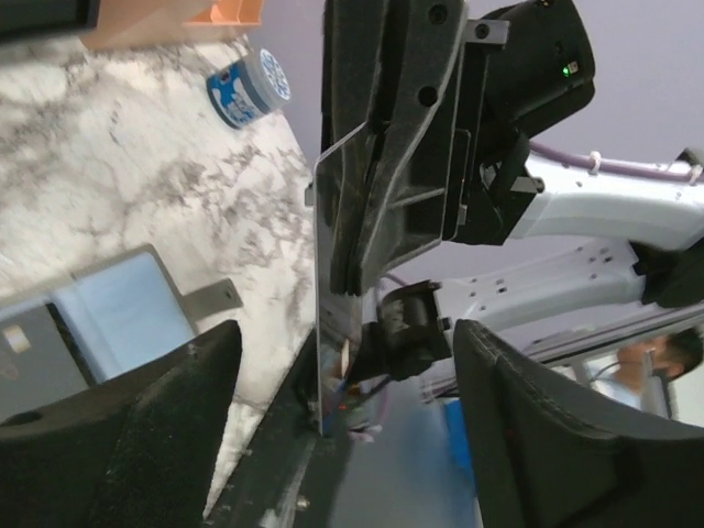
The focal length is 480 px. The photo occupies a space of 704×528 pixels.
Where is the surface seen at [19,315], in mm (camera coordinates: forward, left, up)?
(233, 160, -25)

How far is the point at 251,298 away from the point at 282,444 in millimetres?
136

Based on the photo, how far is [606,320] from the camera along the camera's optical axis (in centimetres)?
75.4

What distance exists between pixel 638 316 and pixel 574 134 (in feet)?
1.02

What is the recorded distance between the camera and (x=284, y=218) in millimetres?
592

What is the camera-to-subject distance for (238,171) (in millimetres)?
526

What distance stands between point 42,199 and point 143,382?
246 mm

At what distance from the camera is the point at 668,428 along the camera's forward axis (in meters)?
0.06

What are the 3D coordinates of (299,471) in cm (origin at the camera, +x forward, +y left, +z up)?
(42.3, 4.6, -18.5)

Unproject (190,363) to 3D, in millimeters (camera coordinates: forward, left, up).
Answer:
(106, 35, -22)

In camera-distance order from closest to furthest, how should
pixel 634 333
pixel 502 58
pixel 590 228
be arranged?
pixel 502 58
pixel 590 228
pixel 634 333

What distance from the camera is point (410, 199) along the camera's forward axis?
186 millimetres

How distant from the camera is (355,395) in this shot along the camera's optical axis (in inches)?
21.53

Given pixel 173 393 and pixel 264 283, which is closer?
pixel 173 393

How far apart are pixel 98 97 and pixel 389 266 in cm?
29.9

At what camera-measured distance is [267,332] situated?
0.47 meters

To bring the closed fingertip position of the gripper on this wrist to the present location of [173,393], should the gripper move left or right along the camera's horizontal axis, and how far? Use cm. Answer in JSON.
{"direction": "left", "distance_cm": 3.4}

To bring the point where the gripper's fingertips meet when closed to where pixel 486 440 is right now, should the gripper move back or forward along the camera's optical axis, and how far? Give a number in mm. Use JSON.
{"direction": "back", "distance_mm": 44}

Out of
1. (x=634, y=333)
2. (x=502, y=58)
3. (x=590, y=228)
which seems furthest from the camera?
(x=634, y=333)

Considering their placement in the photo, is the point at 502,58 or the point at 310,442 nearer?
the point at 502,58

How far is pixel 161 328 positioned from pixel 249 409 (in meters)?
0.13

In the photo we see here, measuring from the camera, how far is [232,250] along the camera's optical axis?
458mm

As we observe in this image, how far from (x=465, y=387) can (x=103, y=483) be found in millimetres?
87

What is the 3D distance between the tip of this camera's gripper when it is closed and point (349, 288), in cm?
1.3

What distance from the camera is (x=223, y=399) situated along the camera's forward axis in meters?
0.13

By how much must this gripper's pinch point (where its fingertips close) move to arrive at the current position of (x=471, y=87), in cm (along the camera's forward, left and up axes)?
(6.3, -5.5, 9.9)

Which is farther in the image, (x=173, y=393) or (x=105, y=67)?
(x=105, y=67)
